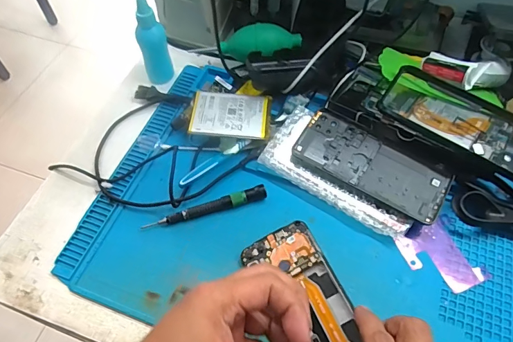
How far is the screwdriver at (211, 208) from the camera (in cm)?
40.4
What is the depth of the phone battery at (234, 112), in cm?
45.0
